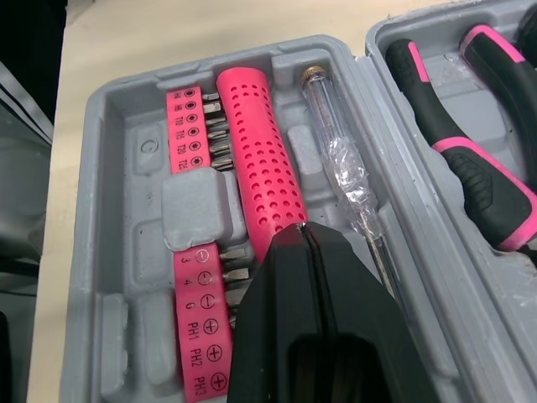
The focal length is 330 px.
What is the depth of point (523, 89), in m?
0.14
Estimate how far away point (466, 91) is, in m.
0.15
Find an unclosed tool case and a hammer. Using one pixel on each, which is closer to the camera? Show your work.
Unclosed tool case: at (108, 117), depth ≈ 15.1 cm
Hammer: at (252, 159), depth ≈ 12.7 cm
Depths: 12.7 < 15.1
Closer to the camera: hammer
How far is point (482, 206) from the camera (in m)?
0.12
